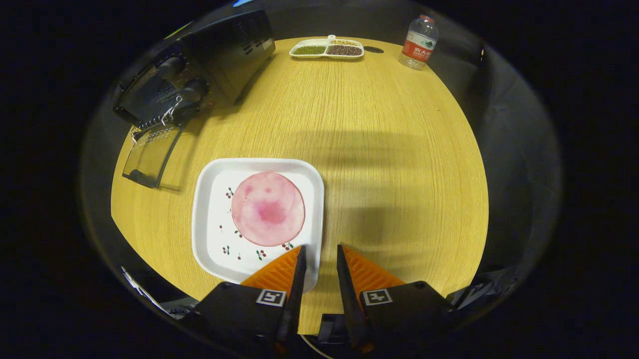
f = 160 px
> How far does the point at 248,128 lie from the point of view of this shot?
0.189 m.
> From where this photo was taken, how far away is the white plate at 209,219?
0.150 m.
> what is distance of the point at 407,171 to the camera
0.156 m.
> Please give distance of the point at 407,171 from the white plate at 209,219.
0.234 m.
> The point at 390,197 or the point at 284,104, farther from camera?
The point at 284,104.
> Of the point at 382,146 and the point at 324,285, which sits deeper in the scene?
The point at 382,146.
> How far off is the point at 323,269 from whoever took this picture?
0.129 m.
